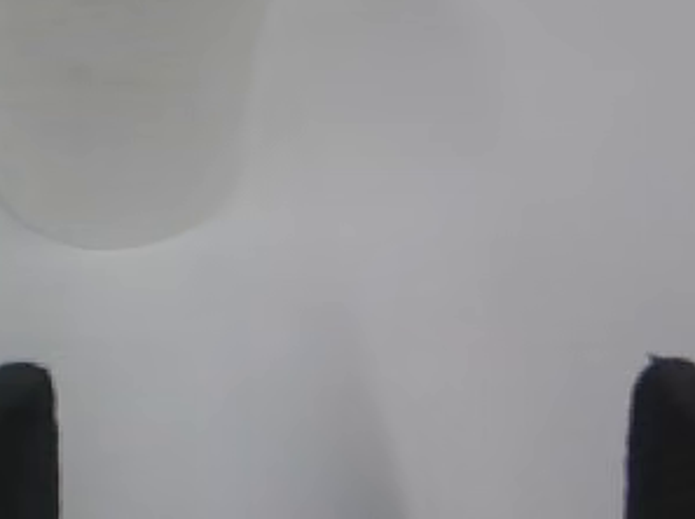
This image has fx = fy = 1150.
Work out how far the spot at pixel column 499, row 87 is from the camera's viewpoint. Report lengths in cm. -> 25.9 cm
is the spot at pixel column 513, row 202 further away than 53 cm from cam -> no
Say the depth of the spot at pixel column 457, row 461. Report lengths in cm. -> 20.2 cm
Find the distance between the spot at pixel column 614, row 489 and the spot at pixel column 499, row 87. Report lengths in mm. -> 97 mm
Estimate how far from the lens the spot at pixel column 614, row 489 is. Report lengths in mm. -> 202 mm
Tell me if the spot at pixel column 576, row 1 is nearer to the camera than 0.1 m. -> no
